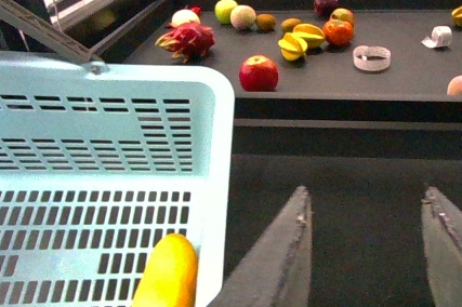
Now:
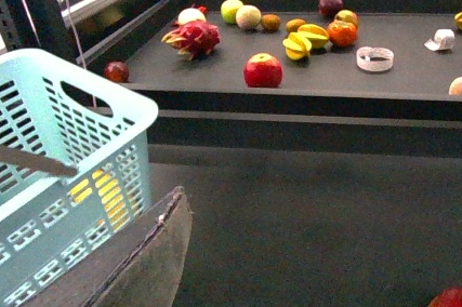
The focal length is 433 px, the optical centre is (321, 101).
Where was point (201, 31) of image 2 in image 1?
[195, 34]
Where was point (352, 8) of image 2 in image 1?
[347, 5]
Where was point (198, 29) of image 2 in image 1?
[192, 31]
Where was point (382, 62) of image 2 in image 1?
[379, 61]
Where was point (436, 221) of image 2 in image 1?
hidden
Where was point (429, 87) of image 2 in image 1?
[426, 86]
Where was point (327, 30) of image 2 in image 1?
[323, 30]
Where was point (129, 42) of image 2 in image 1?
[122, 46]
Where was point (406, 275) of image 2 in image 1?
[408, 283]
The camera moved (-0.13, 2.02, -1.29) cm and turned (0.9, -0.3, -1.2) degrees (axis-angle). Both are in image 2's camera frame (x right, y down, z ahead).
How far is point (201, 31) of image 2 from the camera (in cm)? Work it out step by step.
In image 1: (195, 34)
Lens distortion: small
Corrected for the turn = (195, 34) rotated by (-0.9, 0.3, 1.2) degrees = (199, 38)
Shift in y = 38 - 31 = 7 px, too small to triangulate
Depth: about 121.9 cm
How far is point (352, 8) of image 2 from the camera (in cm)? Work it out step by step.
In image 1: (347, 5)
Lens distortion: small
Corrected for the turn = (347, 5) rotated by (-0.9, 0.3, 1.2) degrees = (351, 13)
Shift in y = 13 - 8 = 5 px, too small to triangulate
Depth: about 153.5 cm
